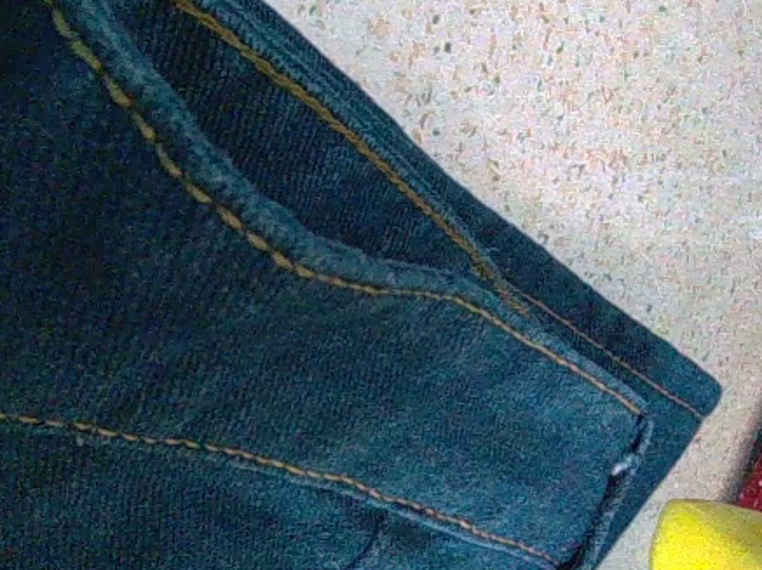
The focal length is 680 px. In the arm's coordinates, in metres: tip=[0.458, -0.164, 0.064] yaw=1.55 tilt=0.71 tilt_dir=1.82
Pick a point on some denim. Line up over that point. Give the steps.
Denim: at (105, 269)
Going straight down, the gripper lands at: (179, 428)
Gap right in the image ≈ -0.012 m
Gap up in the image ≈ 0.033 m
Image right, in the arm's axes = (cos(yaw), sin(yaw)) = (cos(1.55), sin(1.55)) = (0.021, 1.000)
Image up, in the arm's axes = (-sin(yaw), cos(yaw)) = (-1.000, 0.021)
Move = gap right × image right + gap up × image up = -0.012 × (0.021, 1.000) + 0.033 × (-1.000, 0.021) = (-0.033, -0.011) m
Goal = tip + move = (0.458, -0.164) + (-0.033, -0.011) = (0.425, -0.175) m
Distance to move = √((-0.033)² + (-0.011)²) = 0.035 m
Lined up to begin with (within 0.02 m)? 0.035 ≥ 0.02, so no
